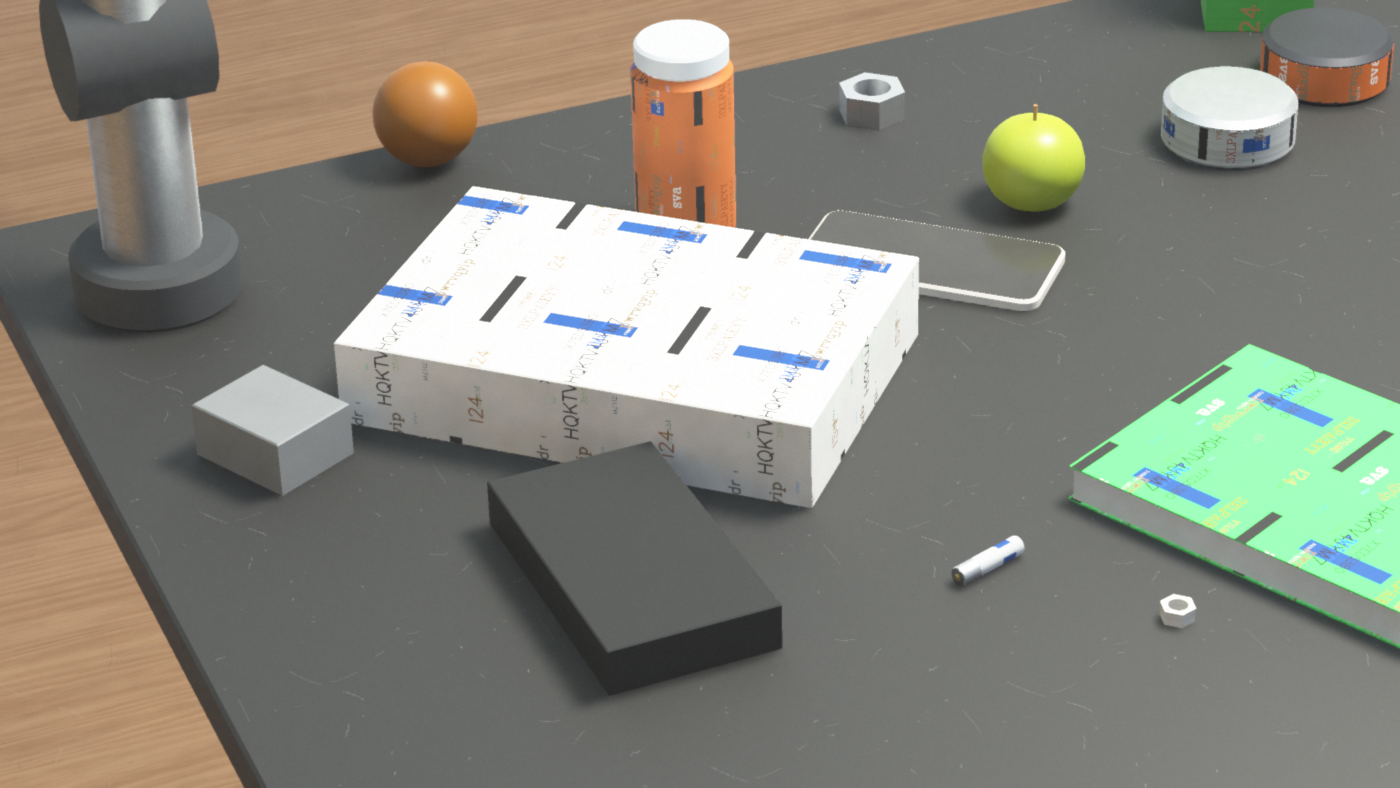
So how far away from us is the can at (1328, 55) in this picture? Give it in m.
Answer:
2.23 meters
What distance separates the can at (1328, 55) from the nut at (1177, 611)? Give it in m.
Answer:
0.60 meters
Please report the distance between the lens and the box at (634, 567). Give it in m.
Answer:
1.76 meters
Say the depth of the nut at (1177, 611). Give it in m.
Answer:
1.75 meters
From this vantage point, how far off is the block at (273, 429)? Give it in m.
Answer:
1.87 meters
